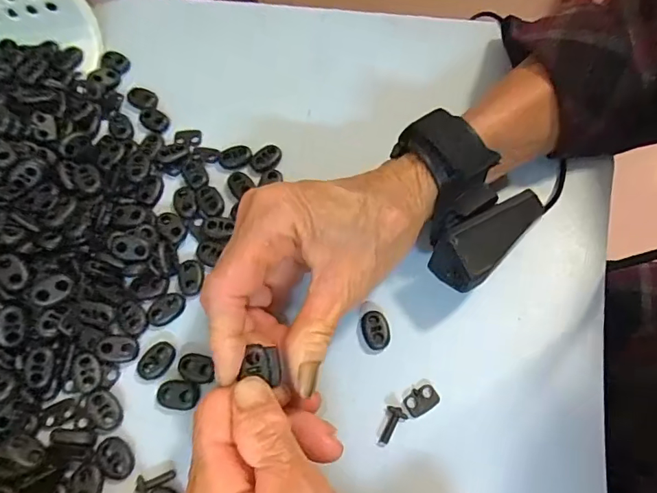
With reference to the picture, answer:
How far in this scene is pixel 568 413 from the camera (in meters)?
0.244

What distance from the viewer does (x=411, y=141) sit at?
0.798 feet

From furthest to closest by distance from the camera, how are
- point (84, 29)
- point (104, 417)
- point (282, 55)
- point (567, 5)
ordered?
point (567, 5), point (282, 55), point (84, 29), point (104, 417)

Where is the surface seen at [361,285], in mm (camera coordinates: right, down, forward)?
(15, 18, 218)

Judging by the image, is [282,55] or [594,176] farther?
[282,55]

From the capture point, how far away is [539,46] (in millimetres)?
277

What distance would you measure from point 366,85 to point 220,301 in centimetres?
27.0

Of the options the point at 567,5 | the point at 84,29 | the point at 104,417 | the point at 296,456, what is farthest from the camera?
the point at 567,5

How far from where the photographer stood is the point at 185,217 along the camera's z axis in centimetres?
30.0

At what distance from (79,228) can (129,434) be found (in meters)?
0.117

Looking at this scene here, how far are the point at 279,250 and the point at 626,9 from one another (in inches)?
9.56

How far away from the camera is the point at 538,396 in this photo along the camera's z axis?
9.80 inches

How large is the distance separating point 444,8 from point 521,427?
1.878 m

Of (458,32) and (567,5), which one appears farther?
(567,5)

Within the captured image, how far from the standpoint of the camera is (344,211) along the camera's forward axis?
219 mm

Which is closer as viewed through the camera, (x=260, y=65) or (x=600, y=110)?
(x=600, y=110)

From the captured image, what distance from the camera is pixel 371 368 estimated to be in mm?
261

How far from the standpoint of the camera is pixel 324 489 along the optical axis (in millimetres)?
182

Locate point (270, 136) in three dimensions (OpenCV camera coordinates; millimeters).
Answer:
(-55, -104, 458)

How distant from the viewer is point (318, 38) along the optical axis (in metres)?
0.383

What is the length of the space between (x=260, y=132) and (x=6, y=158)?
0.220m

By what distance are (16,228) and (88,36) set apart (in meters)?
0.159

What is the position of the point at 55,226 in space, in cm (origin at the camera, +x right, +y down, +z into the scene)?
(-15.4, -1.1, 27.8)
